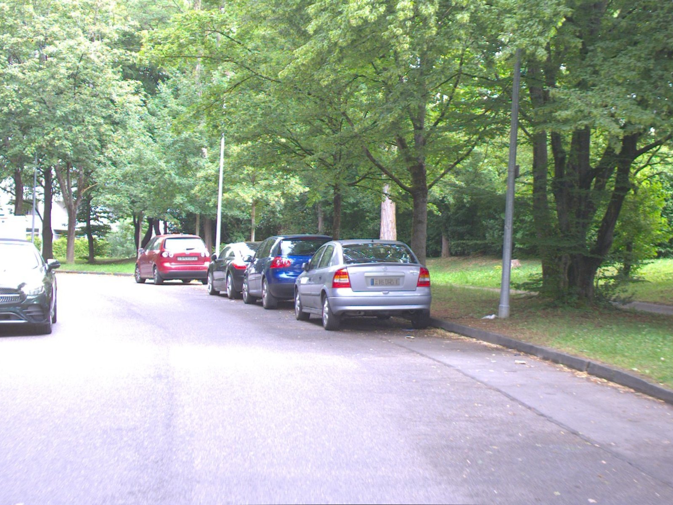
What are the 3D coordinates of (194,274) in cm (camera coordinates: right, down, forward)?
(-431, 65, 4401)

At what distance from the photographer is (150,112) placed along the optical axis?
2732 inches

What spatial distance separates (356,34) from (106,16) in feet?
203

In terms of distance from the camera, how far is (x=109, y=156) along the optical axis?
225 feet

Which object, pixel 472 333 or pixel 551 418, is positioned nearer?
pixel 551 418

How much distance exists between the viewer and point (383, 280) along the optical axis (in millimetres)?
22249

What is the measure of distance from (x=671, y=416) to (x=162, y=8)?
67.5 m

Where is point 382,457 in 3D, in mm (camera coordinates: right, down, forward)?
(315, 1394, 9881)

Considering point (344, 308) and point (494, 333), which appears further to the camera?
point (344, 308)

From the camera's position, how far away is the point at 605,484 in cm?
882

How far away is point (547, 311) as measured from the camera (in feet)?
76.3

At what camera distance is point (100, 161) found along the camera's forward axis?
224ft

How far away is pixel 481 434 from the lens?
1087 centimetres

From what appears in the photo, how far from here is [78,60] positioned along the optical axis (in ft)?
242

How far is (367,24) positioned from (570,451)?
891 cm

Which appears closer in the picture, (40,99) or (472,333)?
(472,333)

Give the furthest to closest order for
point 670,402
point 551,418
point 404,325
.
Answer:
1. point 404,325
2. point 670,402
3. point 551,418

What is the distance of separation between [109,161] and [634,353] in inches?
2453

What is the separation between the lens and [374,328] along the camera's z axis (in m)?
23.5

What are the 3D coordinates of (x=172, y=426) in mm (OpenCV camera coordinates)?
(-1269, 1339, 11196)

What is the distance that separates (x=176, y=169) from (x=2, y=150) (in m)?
18.2

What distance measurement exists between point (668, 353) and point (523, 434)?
15.8ft

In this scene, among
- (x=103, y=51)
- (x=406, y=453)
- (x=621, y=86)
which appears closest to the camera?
(x=406, y=453)
